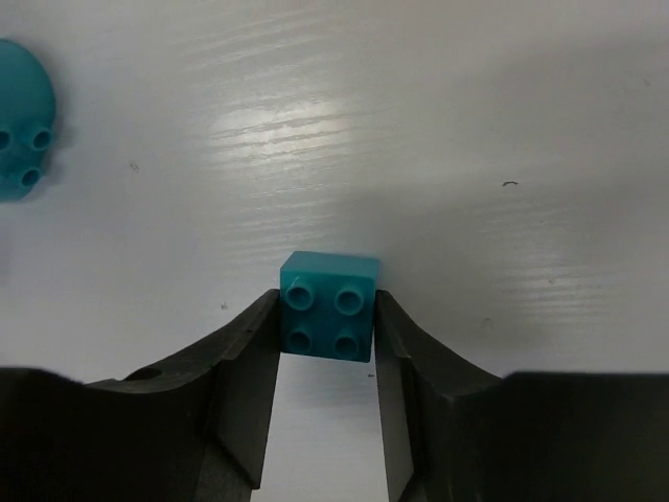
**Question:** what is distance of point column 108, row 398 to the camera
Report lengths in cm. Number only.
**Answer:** 4.3

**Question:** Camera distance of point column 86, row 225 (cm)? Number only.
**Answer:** 16.2

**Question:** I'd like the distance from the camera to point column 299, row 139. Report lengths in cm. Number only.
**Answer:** 14.0

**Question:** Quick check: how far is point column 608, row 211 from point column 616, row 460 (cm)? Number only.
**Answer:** 12.3

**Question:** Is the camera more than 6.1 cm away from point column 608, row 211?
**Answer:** Yes.

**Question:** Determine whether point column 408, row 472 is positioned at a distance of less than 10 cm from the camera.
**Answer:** Yes.

